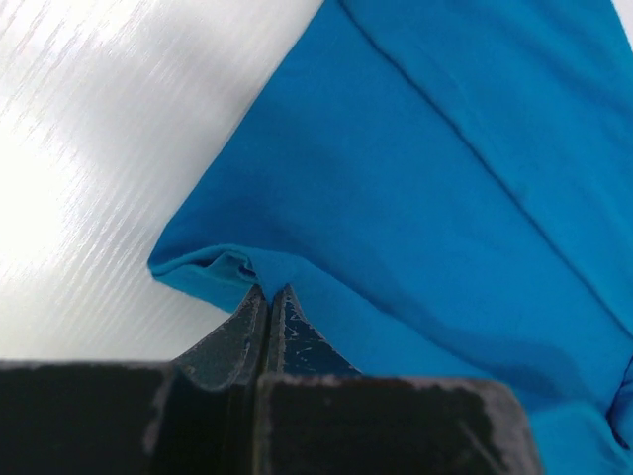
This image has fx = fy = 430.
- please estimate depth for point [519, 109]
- 248 millimeters, roughly.
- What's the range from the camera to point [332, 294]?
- I'd say 228 millimeters.
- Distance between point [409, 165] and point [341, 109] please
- roughly 50 millimeters
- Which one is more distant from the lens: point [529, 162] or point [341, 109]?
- point [529, 162]
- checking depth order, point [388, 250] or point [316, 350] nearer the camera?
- Point [316, 350] is closer to the camera.
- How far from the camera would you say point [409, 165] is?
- That's 228 millimeters.
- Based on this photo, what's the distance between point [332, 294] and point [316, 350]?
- I get 142 millimeters.
